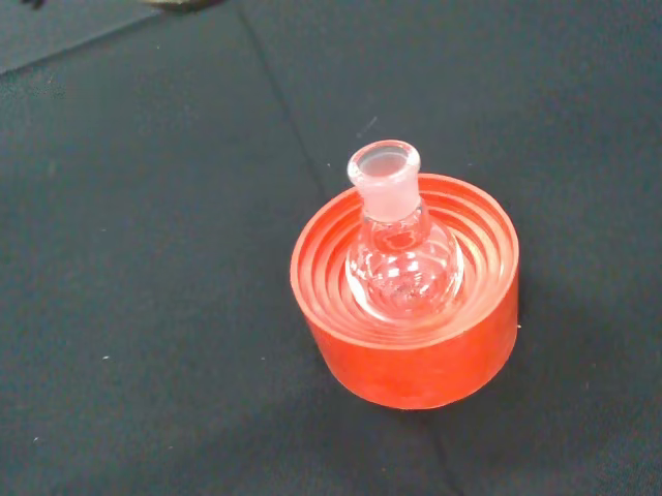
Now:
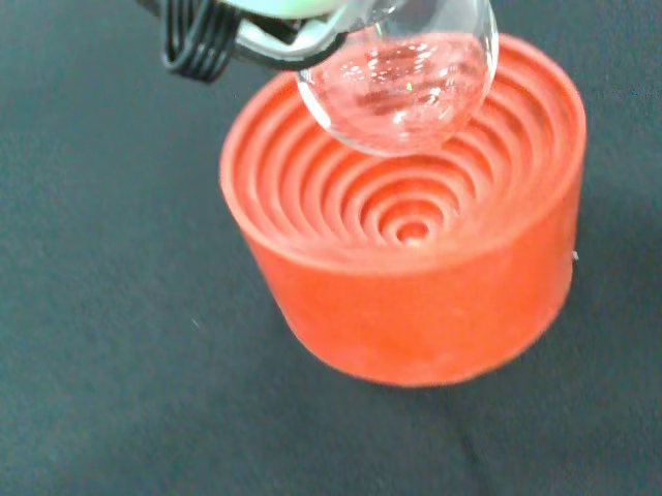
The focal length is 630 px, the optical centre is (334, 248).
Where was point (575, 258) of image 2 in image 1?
[518, 327]
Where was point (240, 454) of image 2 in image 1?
[295, 449]
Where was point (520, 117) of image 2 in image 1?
[480, 241]
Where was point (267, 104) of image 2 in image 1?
[317, 220]
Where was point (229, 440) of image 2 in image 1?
[288, 440]
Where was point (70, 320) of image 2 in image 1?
[176, 353]
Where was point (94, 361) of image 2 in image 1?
[195, 382]
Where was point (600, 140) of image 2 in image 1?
[544, 238]
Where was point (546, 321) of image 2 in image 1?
[495, 371]
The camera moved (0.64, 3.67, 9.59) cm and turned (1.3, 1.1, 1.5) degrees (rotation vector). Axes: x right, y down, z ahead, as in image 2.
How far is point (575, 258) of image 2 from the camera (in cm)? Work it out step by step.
Match in image 1: (518, 327)
Lens distortion: small
Without the rotation = (518, 327) rotated by (-1.3, -1.1, -1.5) degrees = (508, 336)
Shift in y = 336 − 258 = 78 px
Pixels from centre = 336 − 248 = 88 px
Depth = (focal length × move down − pixels from centre × move ahead) / shift = (630 × 3.67 − 88 × 9.59) / 78 = (2312.1 − 843.92) / 78 = 1468.18 / 78 = 18.8 cm
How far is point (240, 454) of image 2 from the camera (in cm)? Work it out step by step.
Match in image 1: (295, 449)
Lens distortion: small
Without the rotation = (295, 449) rotated by (-1.3, -1.1, -1.5) degrees = (288, 466)
Shift in x = 288 − 240 = 48 px
Pixels from centre = 288 − 334 = -46 px
Depth = (focal length × move right − pixels from centre × move ahead) / shift = (630 × 0.64 − (-46) × 9.59) / 48 = (403.2 − (-441.14)) / 48 = 844.34 / 48 = 17.6 cm
